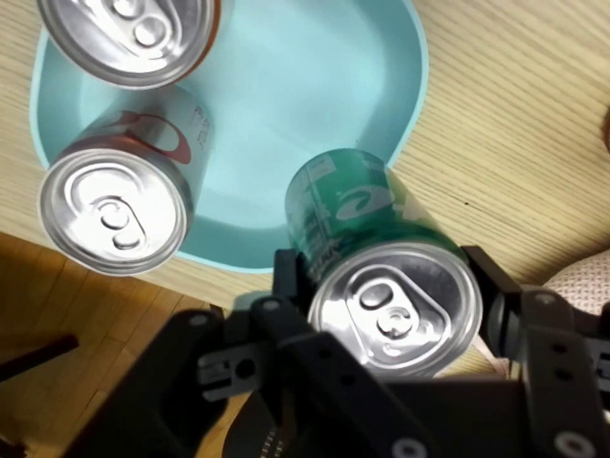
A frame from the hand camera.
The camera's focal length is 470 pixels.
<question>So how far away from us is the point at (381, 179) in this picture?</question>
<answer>about 17.5 centimeters</answer>
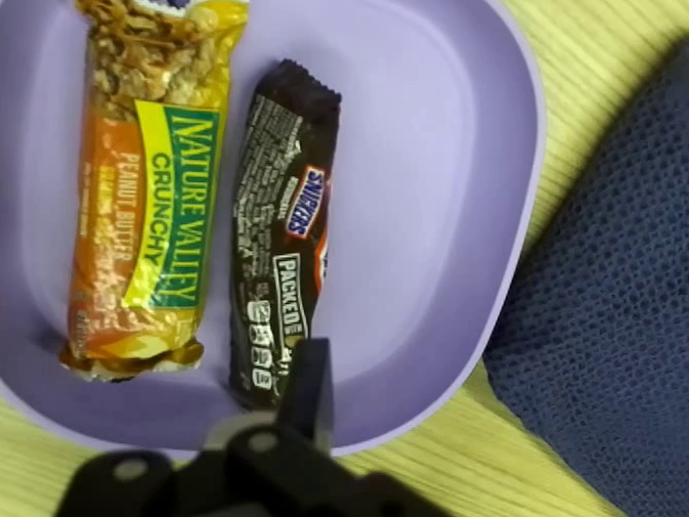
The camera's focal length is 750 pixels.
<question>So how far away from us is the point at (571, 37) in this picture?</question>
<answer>about 28.1 centimeters</answer>
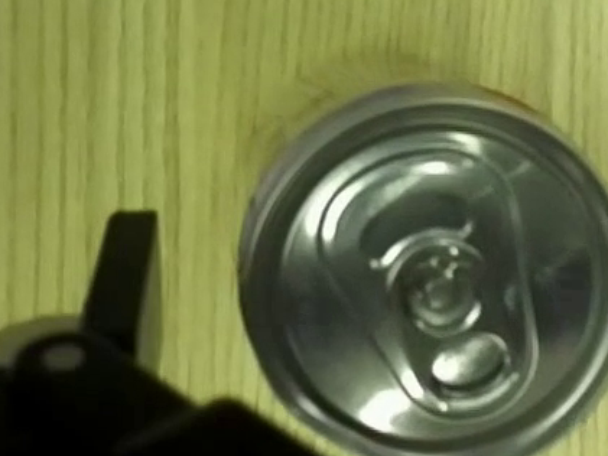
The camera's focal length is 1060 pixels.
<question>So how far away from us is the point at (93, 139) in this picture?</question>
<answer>about 24.3 centimeters</answer>
